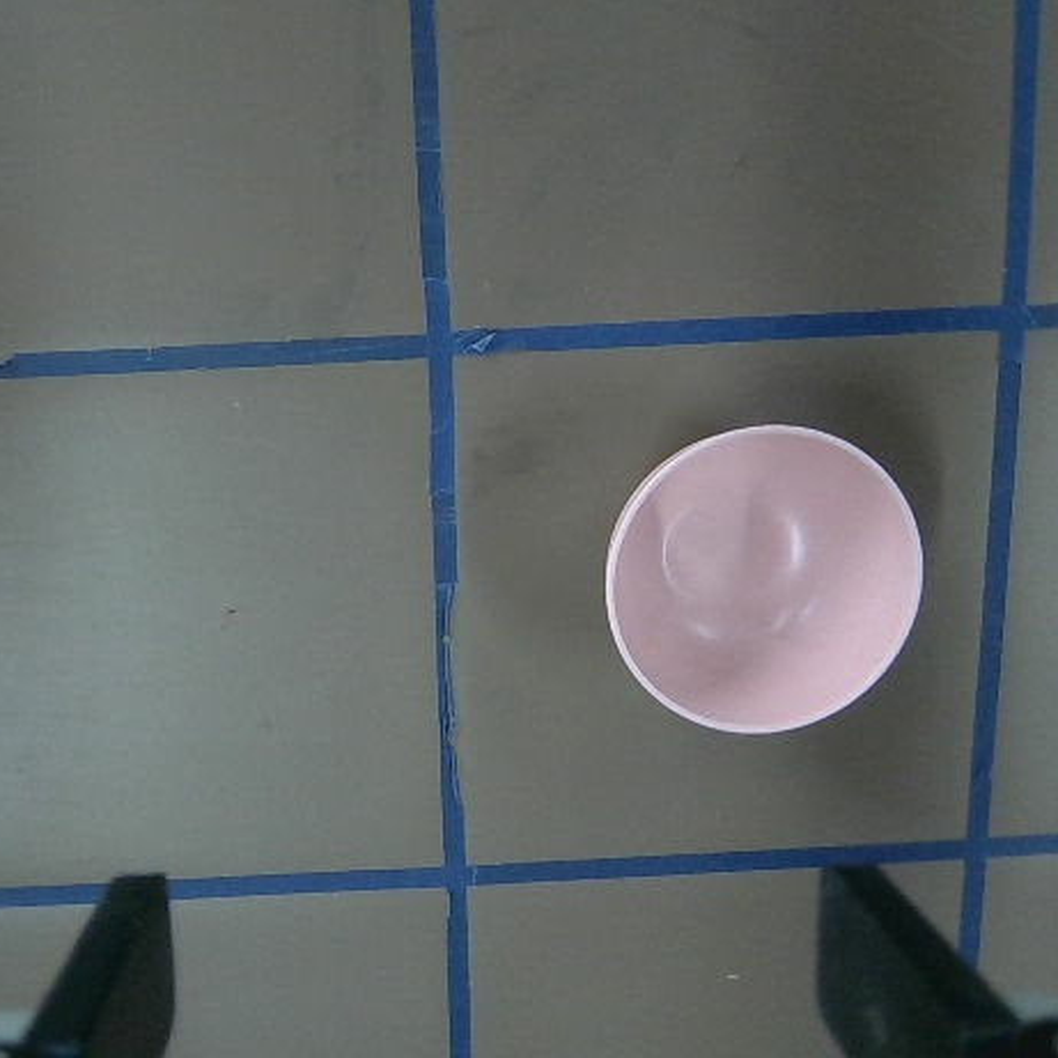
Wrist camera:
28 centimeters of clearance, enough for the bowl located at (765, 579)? yes
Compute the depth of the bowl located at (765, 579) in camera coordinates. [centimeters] 45.1
